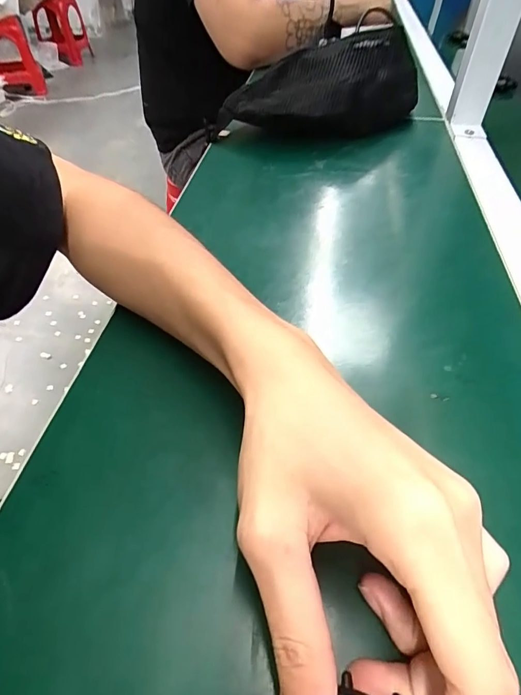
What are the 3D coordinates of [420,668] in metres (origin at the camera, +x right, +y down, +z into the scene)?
(0.057, 0.114, 0.147)

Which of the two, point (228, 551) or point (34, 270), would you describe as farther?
point (34, 270)

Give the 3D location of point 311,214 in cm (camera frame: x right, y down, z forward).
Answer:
(4.7, -12.2, 37.9)

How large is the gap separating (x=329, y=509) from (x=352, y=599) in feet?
0.195

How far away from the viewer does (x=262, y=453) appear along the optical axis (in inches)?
6.41

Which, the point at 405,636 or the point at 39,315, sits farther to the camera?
the point at 39,315

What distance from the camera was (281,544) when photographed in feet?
0.478

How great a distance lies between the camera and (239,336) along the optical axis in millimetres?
205

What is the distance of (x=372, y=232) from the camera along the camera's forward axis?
62.3cm

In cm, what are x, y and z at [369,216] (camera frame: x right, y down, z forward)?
(15.6, -18.7, 59.0)

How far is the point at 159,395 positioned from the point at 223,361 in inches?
2.34

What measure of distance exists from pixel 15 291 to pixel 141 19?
3.607 ft

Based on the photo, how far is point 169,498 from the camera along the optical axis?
8.22 inches

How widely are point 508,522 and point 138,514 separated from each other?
0.188m

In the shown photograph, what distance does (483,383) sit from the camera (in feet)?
0.831

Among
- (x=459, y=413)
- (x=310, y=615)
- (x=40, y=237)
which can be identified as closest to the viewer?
(x=310, y=615)

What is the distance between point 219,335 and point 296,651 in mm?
134

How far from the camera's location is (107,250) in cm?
27.6

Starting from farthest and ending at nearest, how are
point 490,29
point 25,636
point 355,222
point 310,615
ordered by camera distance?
1. point 355,222
2. point 490,29
3. point 25,636
4. point 310,615

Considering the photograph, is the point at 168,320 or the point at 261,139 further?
the point at 261,139

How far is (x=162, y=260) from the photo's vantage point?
0.838 ft

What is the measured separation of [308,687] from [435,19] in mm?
2936

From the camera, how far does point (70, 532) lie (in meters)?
0.202
